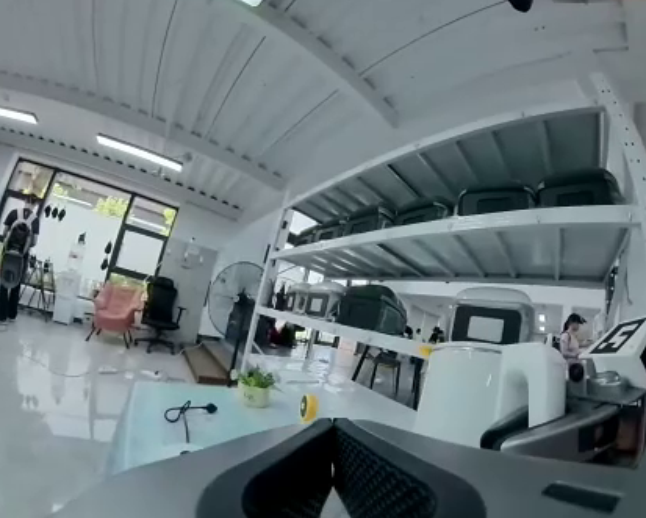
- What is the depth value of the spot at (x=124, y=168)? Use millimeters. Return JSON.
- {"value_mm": 3476}
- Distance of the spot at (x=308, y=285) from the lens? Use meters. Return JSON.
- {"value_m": 1.586}
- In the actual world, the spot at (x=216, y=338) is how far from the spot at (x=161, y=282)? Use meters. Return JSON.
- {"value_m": 1.458}
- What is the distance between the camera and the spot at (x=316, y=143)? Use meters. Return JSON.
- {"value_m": 2.582}
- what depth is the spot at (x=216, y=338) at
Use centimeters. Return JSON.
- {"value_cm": 408.3}
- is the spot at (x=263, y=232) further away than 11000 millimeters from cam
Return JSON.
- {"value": false}
